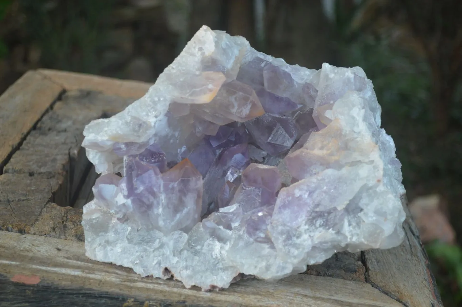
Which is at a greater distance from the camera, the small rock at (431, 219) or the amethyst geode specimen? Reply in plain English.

When the small rock at (431, 219) and the amethyst geode specimen are compared by camera distance, the farther is the small rock.

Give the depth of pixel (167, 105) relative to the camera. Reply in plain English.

The distance between the camera and pixel (167, 105) comes out to 38.0 cm.

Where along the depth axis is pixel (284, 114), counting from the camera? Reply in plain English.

From the viewpoint of this photo, pixel (284, 114) is 40.7 cm away.

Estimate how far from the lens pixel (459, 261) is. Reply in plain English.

Pixel (459, 261) is at a depth of 62.2 cm.

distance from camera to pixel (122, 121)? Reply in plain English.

Pixel (122, 121) is at a depth of 38.2 cm.

